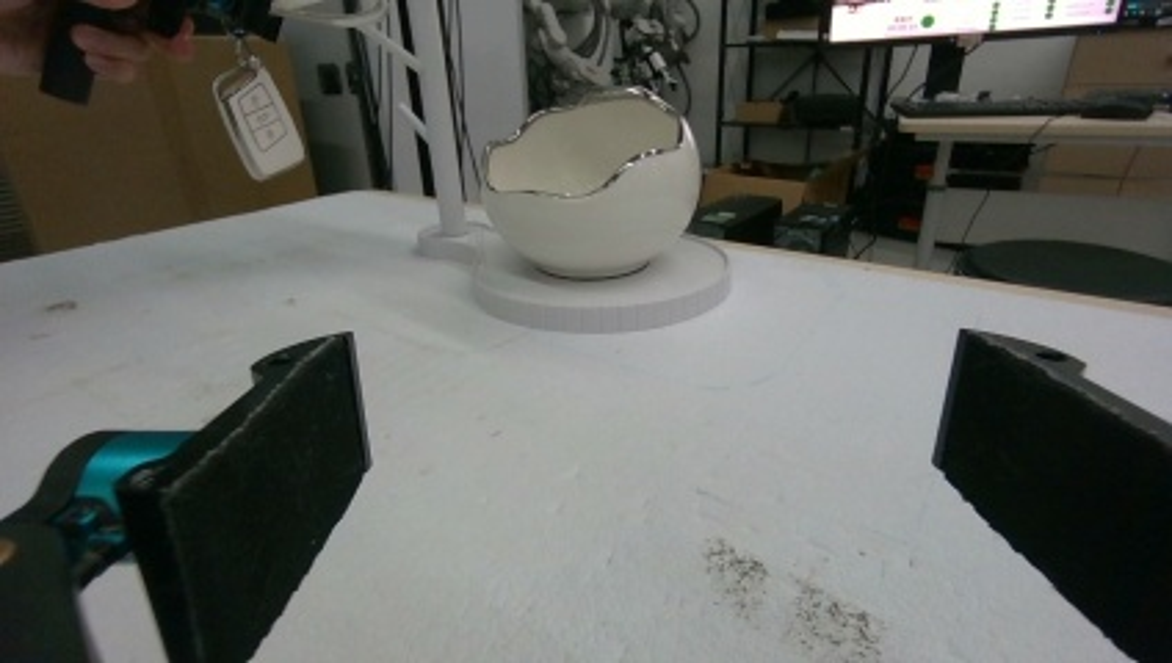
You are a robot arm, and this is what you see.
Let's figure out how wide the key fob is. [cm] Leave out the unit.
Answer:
3.4
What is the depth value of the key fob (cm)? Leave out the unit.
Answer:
35.4
